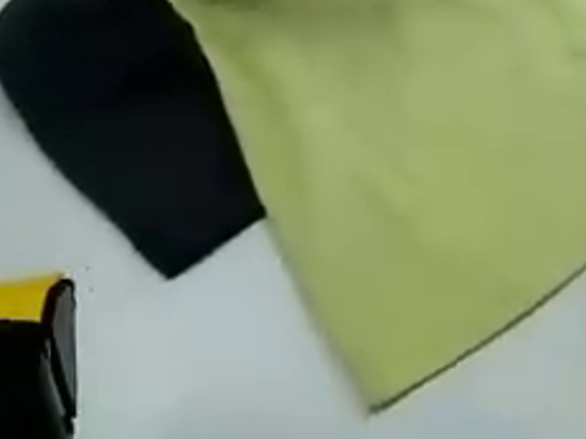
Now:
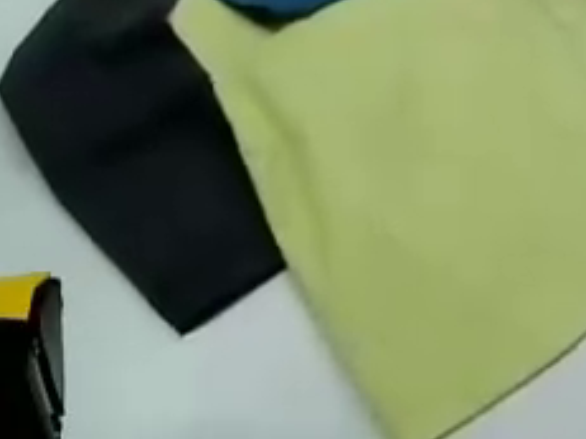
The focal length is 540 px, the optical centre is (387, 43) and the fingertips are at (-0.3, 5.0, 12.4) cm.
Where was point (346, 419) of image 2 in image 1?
[320, 370]
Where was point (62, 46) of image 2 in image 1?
[46, 7]
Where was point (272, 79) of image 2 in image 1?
[251, 38]
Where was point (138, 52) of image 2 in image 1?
[121, 11]
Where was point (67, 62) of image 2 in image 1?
[51, 21]
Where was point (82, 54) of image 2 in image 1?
[66, 14]
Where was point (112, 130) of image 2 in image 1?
[97, 86]
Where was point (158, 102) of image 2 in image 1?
[141, 59]
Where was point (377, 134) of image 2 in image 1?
[353, 89]
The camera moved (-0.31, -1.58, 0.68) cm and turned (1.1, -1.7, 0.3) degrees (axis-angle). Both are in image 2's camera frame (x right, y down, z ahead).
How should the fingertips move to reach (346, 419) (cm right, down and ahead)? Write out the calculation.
In image 1: (320, 370)
Lens distortion: too large to triangulate
Depth by eye ≈ 15.9 cm
Right of the camera ≈ -1.5 cm
Down from the camera ≈ 13.5 cm
Offset = (right, down, depth) − fingertips = (-1.5, 13.5, 15.9) − (-0.3, 5.0, 12.4) = (-1.2, 8.5, 3.5) cm
Between the fingers? no
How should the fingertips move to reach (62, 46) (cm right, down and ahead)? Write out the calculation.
In image 1: (46, 7)
Lens distortion: too large to triangulate
Depth by eye ≈ 26.1 cm
Right of the camera ≈ -18.1 cm
Down from the camera ≈ 0.2 cm
Offset = (right, down, depth) − fingertips = (-18.1, 0.2, 26.1) − (-0.3, 5.0, 12.4) = (-17.8, -4.8, 13.7) cm
Between the fingers? no
